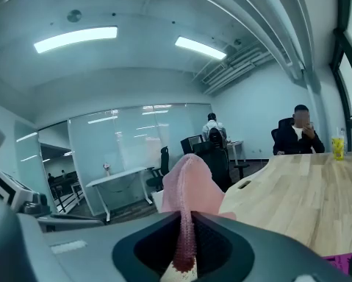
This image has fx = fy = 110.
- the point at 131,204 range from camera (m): 2.27
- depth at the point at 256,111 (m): 2.65
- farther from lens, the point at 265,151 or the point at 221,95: point at 221,95
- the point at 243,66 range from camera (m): 2.31
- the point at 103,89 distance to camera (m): 2.54
